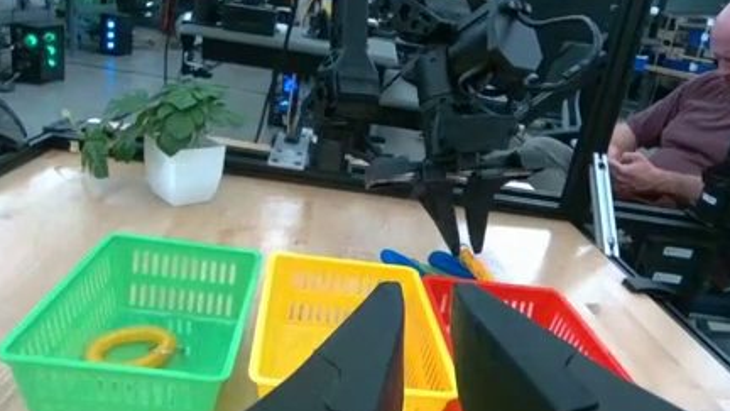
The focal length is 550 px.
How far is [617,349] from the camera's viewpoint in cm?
47.6

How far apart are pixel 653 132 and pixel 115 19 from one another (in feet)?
11.601

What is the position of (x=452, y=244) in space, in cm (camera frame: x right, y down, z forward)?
(8.6, 3.8, 53.9)

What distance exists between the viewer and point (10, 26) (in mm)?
3378

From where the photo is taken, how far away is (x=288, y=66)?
111.1cm

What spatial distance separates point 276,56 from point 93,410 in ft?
3.044

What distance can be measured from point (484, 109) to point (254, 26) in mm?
782

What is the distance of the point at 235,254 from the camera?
405 mm

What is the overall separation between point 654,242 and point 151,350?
2.393ft

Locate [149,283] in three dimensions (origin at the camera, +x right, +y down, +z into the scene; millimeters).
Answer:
(-159, 57, 404)

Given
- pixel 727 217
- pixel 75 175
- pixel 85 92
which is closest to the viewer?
pixel 75 175

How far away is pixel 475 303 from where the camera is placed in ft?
0.303

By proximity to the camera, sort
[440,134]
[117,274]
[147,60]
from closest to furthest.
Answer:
[117,274]
[440,134]
[147,60]

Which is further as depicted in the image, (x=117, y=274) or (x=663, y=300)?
(x=663, y=300)

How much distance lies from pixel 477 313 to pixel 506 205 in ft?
2.372

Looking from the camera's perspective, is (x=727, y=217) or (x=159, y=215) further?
(x=727, y=217)

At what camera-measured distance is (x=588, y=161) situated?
0.759m

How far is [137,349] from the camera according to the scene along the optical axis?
36.3 centimetres

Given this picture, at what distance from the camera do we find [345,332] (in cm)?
8.2

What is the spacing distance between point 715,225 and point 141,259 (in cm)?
80.2

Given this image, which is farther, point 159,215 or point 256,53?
point 256,53

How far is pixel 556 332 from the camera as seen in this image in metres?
0.409

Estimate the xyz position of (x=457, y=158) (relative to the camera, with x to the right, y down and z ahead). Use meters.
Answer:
(0.086, -0.044, 0.511)
